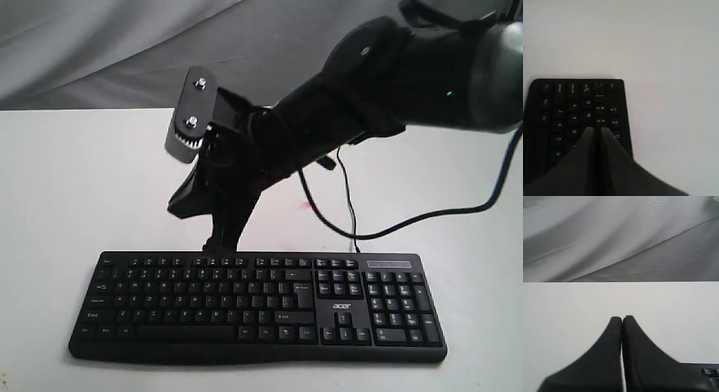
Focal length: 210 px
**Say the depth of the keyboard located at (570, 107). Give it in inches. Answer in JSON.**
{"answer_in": 11.3}

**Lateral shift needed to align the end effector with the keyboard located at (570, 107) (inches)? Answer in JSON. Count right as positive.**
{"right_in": -1.3}

